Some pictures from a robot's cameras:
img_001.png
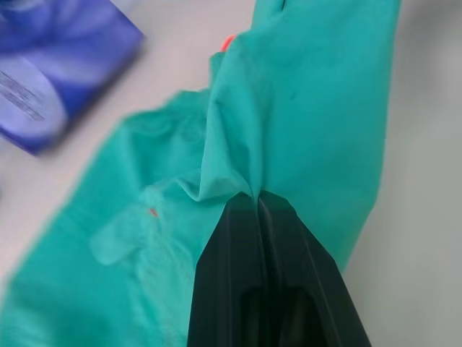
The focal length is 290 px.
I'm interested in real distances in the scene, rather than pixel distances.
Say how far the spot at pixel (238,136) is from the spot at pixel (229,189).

I'd say 2.1 centimetres.

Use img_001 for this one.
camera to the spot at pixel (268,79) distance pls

Close to 12.7 centimetres.

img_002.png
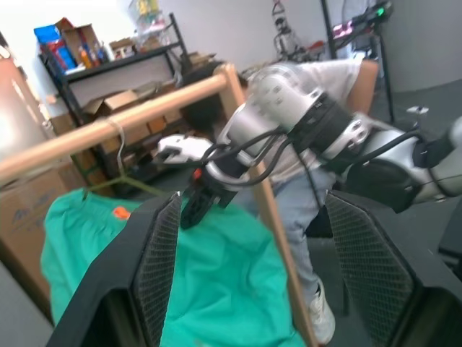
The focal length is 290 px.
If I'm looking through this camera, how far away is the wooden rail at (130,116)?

The camera is 41.6 centimetres from the wooden rail at (130,116).

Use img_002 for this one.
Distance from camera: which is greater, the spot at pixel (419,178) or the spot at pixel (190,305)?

I'd go with the spot at pixel (190,305).

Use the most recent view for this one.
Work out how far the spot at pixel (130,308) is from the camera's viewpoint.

Roughly 6.1 centimetres from the viewpoint.

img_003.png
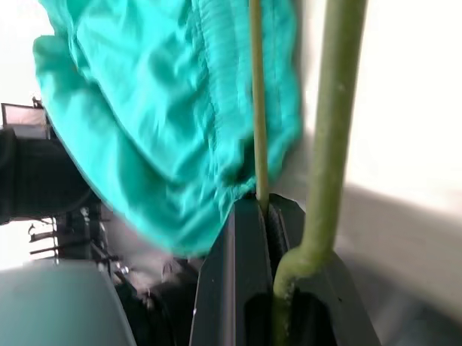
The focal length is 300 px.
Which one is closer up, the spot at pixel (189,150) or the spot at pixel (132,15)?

Should be the spot at pixel (189,150).

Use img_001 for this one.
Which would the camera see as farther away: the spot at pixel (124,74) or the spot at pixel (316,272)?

It's the spot at pixel (124,74).

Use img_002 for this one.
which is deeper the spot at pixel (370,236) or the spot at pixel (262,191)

I think the spot at pixel (262,191).

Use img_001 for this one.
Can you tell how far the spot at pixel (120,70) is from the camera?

It's 41.6 centimetres away.

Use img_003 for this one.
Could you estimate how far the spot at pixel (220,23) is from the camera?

I'd estimate 10.8 centimetres.

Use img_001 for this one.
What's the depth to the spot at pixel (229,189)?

10.4 centimetres or so.

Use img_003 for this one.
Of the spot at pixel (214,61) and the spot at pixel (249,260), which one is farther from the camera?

Farther: the spot at pixel (214,61)

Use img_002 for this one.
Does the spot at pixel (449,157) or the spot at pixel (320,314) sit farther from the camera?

The spot at pixel (320,314) is farther.

